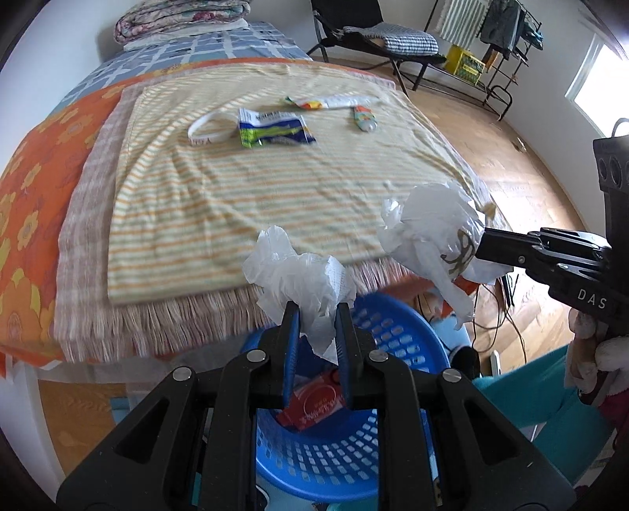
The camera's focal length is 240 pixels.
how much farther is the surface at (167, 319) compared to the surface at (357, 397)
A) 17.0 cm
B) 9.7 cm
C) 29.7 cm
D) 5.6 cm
B)
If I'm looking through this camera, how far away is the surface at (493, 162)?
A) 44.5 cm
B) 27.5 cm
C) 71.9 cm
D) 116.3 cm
D)
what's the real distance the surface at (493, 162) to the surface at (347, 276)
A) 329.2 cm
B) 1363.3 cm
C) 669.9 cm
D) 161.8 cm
D)
